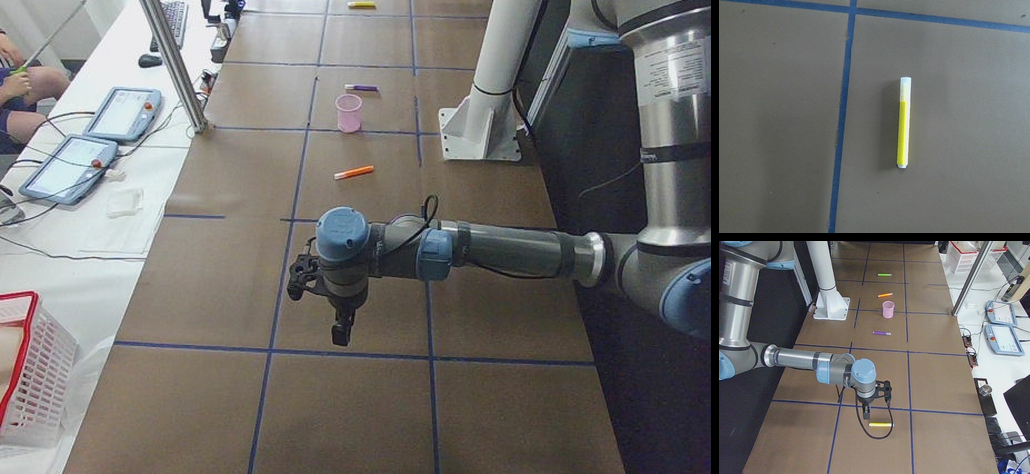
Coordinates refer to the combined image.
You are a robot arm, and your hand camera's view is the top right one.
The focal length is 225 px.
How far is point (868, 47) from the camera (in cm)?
33.8
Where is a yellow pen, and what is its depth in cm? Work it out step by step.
Location: (903, 122)
Opposite edges: (901, 168), (906, 77)
Span in pixels = √((906 − 901)² + (168 − 77)²) = 91 px
True span ≈ 13.4 cm
Distance = focal length × true span ÷ span in pixels = 225 × 13.4 ÷ 91 = 33.1 cm
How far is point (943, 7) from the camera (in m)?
0.34
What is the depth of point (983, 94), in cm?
34.5
